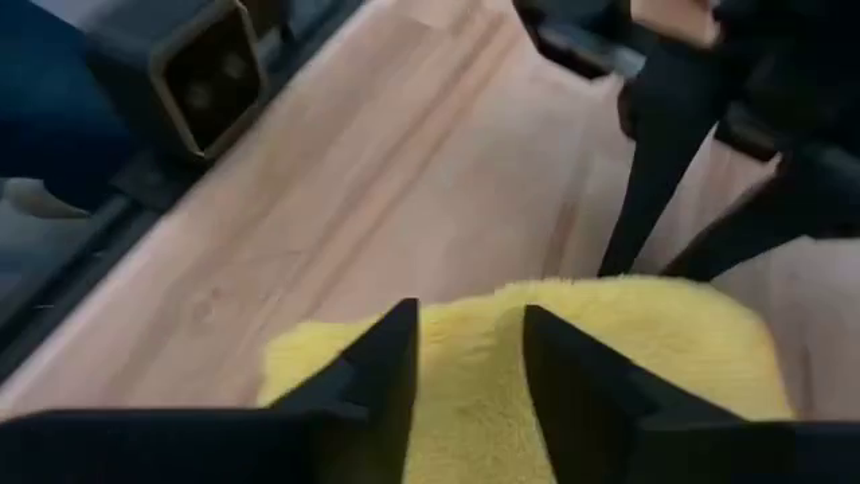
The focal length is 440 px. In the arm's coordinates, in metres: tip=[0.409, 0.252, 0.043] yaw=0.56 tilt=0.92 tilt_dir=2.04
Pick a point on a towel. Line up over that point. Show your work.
Towel: pixel (481, 382)
Going straight down, the gripper lands at: (463, 334)
Offset right in the image ≈ 0.006 m
Offset up in the image ≈ -0.011 m
Image right, in the arm's axes = (cos(yaw), sin(yaw)) = (cos(0.56), sin(0.56)) = (0.847, 0.531)
Image up, in the arm's axes = (-sin(yaw), cos(yaw)) = (-0.531, 0.847)
Move = offset right × image right + offset up × image up = 0.006 × (0.847, 0.531) + (-0.011) × (-0.531, 0.847) = (0.011, -0.006) m
Target = tip + move = (0.409, 0.252) + (0.011, -0.006) = (0.420, 0.246) m
Length of the move = √(0.011² + (-0.006)²) = 0.013 m
Lined up already (within 0.02 m)? 0.013 < 0.02, so yes
